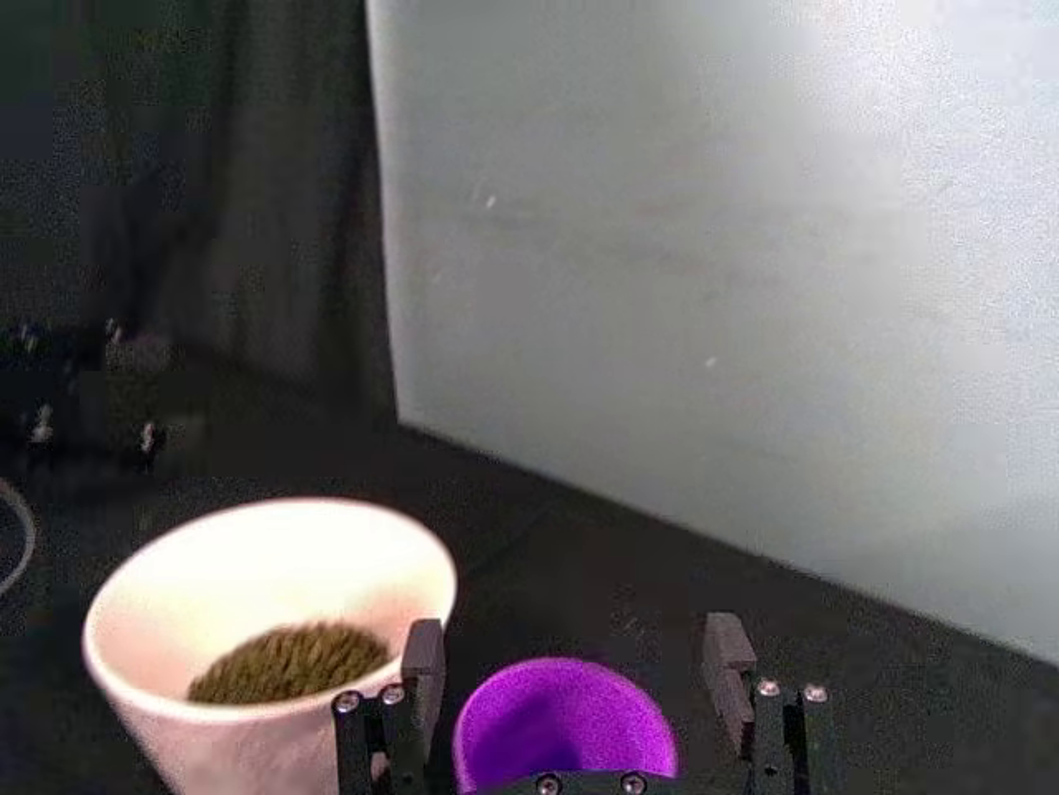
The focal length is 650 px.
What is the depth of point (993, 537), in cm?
63.6
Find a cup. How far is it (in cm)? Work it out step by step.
Location: (550, 713)
Edges: (456, 730), (660, 712)
Size in the image = sqrt((660 - 456)^2 + (730 - 712)^2) = 205 px
Physical size: about 6.3 cm
Depth = focal length * physical size / size in the image = 650 * 6.3 / 205 = 20.0 cm
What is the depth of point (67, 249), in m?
0.751
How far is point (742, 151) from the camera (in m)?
0.666
